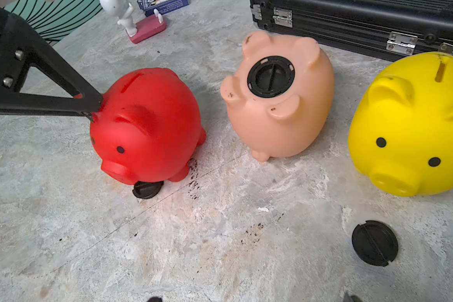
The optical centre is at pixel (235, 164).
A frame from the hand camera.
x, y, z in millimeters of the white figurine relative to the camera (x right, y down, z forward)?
(-220, -245, 456)
